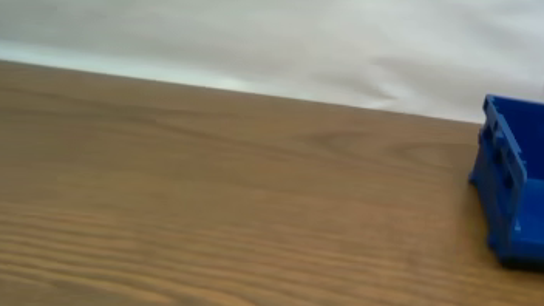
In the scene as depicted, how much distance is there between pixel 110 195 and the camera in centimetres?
42.6

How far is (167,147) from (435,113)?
0.305m

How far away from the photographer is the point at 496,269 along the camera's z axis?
0.356 m

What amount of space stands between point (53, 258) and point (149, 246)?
0.062 metres

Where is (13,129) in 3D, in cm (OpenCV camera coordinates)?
(-24.4, -2.1, 51.9)

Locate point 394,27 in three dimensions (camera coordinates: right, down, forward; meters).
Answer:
(0.134, -0.136, 0.543)

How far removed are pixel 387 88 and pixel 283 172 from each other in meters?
0.188

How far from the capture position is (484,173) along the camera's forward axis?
1.375 ft

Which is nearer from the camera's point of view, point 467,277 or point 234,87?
point 467,277

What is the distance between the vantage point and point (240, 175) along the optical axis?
0.461 m

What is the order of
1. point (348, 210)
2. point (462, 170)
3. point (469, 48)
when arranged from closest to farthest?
point (348, 210) < point (462, 170) < point (469, 48)

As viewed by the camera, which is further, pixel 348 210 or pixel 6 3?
pixel 6 3

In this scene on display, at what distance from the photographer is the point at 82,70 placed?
65.1 cm

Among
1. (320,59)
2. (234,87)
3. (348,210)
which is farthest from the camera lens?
(234,87)

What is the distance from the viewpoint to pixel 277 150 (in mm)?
503

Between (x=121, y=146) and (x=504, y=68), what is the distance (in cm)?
41.1

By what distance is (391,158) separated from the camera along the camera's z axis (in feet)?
1.645

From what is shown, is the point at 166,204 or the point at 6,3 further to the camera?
the point at 6,3

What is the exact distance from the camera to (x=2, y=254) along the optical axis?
0.360 meters

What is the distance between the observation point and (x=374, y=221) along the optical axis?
1.326 feet

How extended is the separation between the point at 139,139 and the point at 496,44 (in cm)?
38.7

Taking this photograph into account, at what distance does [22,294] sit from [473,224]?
336mm

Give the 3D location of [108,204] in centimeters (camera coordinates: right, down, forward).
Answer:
(-12.7, 4.2, 41.5)
